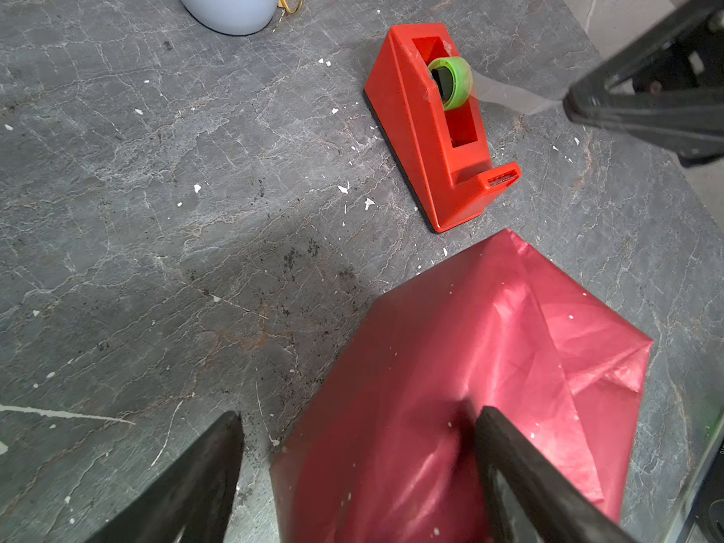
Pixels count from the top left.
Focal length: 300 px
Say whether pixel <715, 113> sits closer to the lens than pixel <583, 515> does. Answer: No.
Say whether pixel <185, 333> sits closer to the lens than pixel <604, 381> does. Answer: No.
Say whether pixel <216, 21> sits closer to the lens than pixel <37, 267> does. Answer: No.
